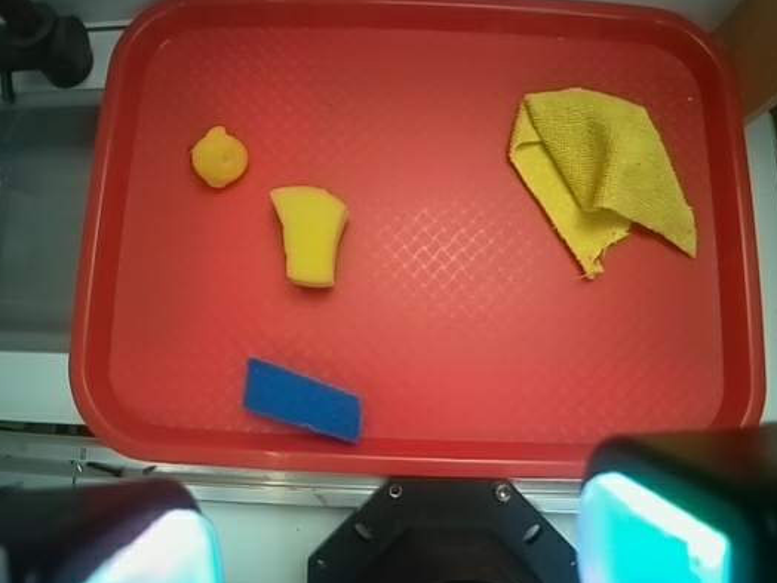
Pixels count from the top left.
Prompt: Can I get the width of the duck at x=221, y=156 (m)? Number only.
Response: 0.032

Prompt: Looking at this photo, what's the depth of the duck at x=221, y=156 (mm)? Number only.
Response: 298

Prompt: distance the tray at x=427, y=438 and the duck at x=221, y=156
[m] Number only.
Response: 0.213

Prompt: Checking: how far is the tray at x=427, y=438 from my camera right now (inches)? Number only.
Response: 11.5

